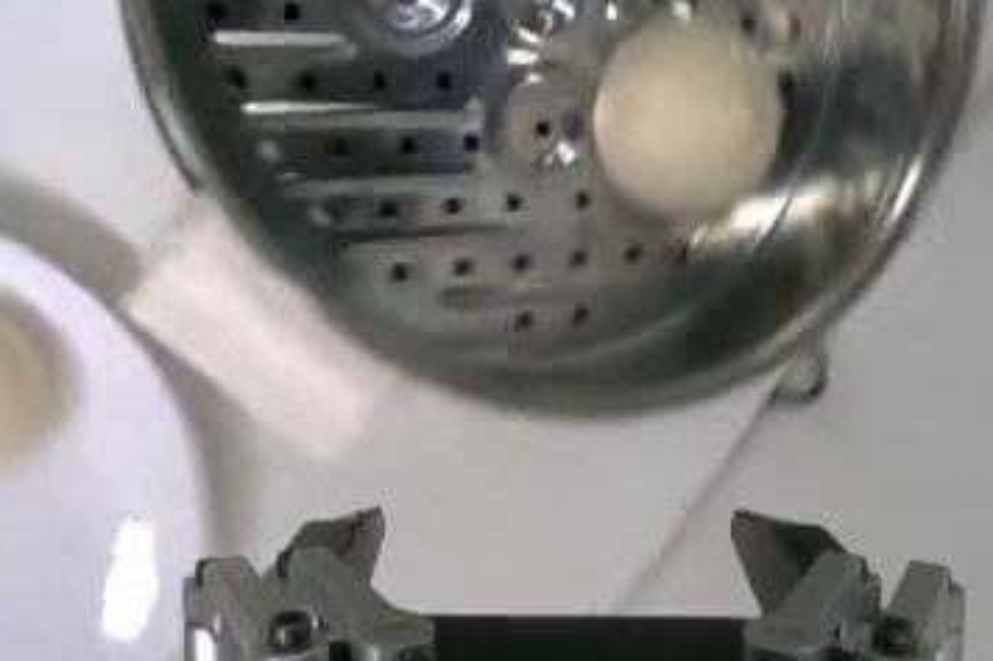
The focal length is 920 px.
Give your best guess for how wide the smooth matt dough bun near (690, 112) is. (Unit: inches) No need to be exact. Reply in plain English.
The true width of the smooth matt dough bun near (690, 112) is 3 in.

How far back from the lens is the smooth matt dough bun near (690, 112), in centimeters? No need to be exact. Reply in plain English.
From the viewpoint of this photo, the smooth matt dough bun near (690, 112) is 33 cm away.

